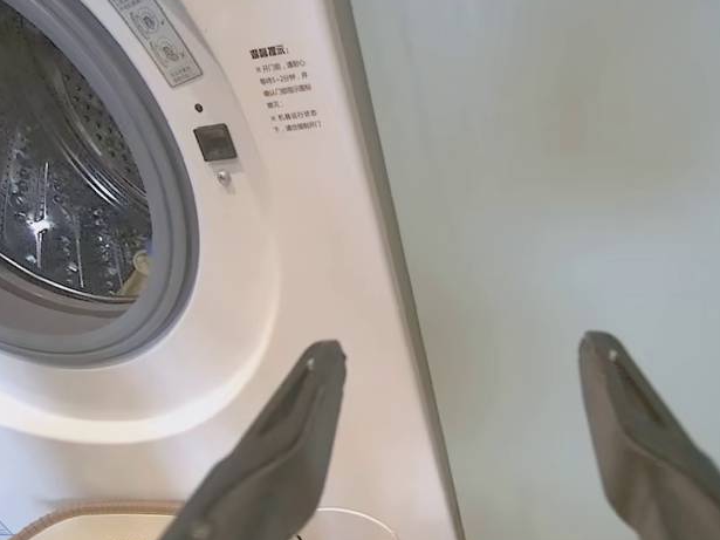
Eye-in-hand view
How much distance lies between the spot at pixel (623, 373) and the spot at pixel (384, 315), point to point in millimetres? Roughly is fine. ~322 mm.
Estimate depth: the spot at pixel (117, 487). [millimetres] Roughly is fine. ~607 mm.
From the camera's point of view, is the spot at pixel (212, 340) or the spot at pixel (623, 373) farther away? The spot at pixel (212, 340).
